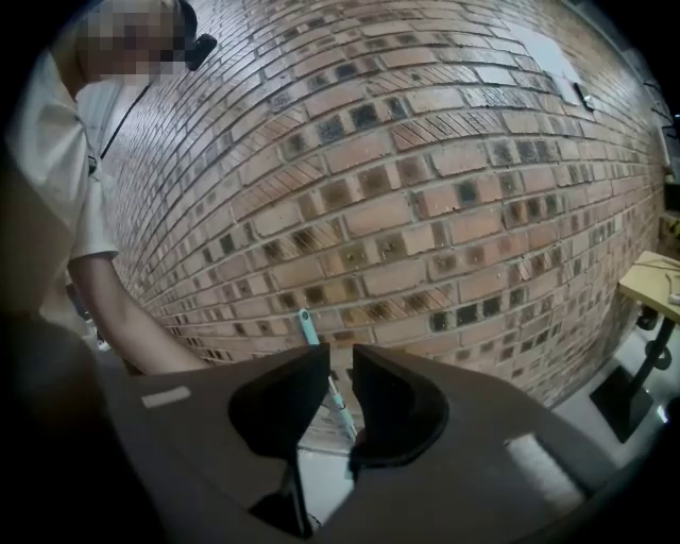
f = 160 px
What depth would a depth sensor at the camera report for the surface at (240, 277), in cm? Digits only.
37.4
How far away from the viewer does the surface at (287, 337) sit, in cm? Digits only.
39.3
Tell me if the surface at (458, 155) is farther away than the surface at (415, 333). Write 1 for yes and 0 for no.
0
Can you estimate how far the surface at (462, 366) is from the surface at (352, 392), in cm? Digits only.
31.8
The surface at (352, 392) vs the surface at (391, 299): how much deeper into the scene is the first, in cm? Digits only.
10.5
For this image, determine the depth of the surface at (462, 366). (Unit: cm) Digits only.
31.2
